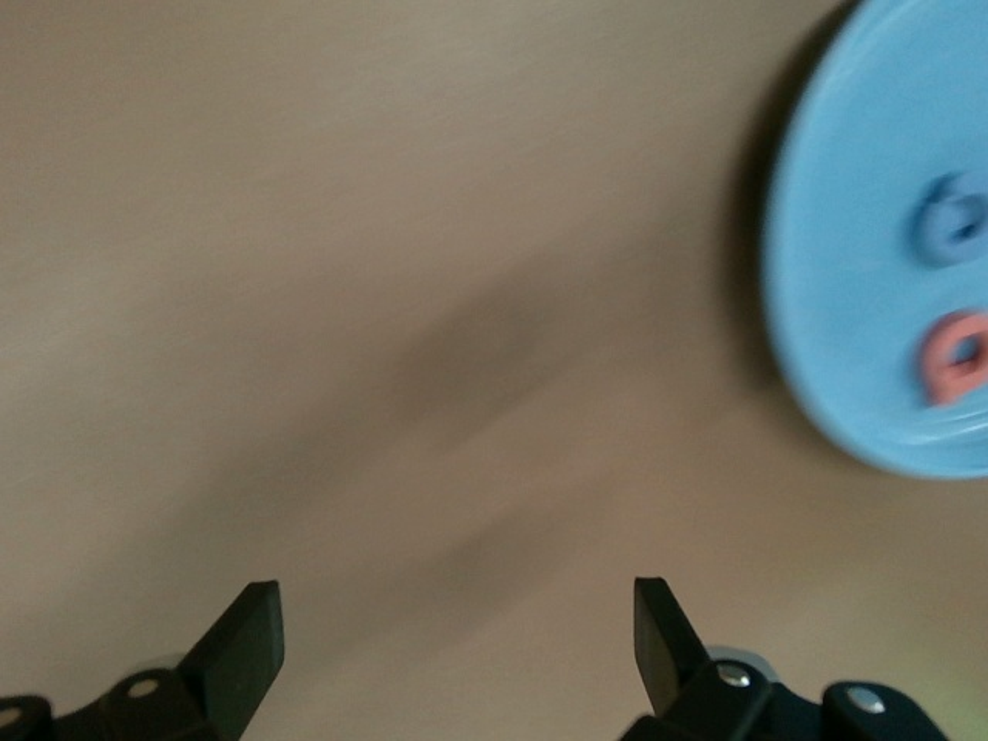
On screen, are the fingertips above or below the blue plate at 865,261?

below

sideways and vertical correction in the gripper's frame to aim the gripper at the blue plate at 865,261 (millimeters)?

right: 148 mm, then up: 94 mm

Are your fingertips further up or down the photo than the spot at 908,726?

up

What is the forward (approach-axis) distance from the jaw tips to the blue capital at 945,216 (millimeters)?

64 mm

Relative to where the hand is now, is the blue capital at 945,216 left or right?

right

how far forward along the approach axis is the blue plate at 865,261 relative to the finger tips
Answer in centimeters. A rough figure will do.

7 cm

